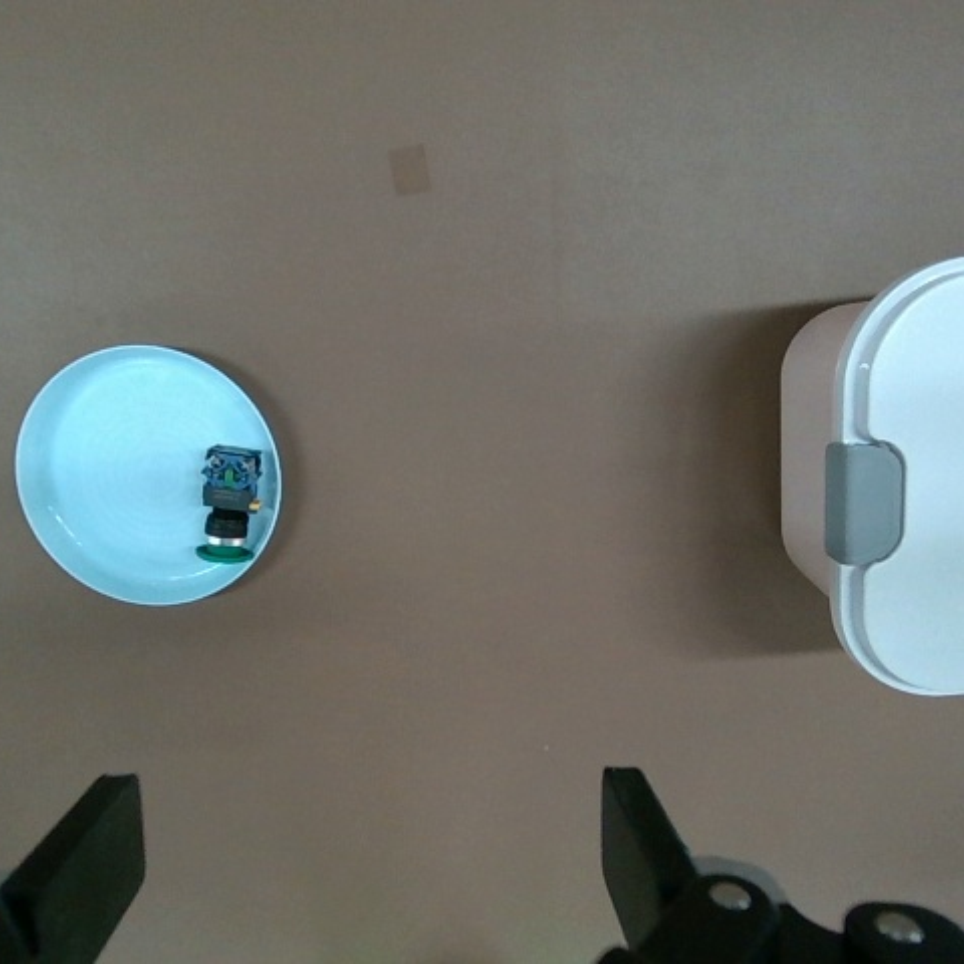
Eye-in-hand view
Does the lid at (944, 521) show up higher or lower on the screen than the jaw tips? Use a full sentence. The lid at (944, 521) is higher in the image.
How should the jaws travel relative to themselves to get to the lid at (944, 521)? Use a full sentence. That's 28 cm to the right, 3 cm up and 24 cm forward.
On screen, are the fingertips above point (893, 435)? No.
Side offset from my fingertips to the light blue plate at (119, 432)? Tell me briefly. For the light blue plate: 21 cm to the left.
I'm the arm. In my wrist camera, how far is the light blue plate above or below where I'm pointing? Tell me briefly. Jog 7 cm up.
